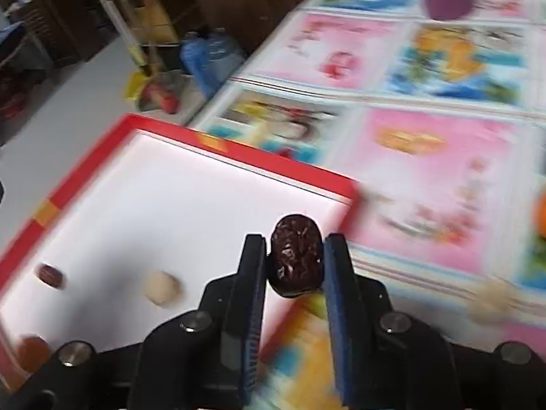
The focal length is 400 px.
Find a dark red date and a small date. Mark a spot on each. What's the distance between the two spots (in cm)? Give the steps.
Dark red date: pixel (295, 256), depth ≈ 11.9 cm
Small date: pixel (50, 275), depth ≈ 28.1 cm
Offset across the image ≈ 22.0 cm
Depth offset = 28.1 - 11.9 = 16.2 cm
Straight-line distance = √(offset across the image² + depth offset²) = √(22.0² + 16.2²) = 27.3 cm
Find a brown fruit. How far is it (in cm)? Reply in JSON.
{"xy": [34, 351], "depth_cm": 21.9}
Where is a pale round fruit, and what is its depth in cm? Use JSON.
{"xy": [161, 288], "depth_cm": 24.1}
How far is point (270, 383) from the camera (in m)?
0.198
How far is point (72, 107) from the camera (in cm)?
270.3
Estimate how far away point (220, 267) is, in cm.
26.0
